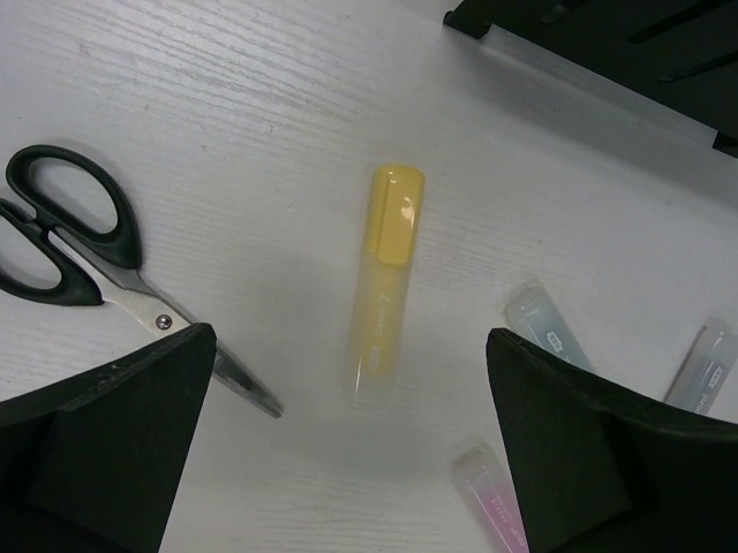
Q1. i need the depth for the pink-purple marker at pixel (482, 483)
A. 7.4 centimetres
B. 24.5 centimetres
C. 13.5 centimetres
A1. B

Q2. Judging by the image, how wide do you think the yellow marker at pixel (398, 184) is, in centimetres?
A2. 2.3 centimetres

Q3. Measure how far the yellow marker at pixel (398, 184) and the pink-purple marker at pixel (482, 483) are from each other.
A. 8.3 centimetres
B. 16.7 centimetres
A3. B

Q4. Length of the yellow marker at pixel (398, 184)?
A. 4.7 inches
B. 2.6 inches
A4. A

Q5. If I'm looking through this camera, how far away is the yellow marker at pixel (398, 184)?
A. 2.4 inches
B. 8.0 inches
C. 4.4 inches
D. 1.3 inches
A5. B

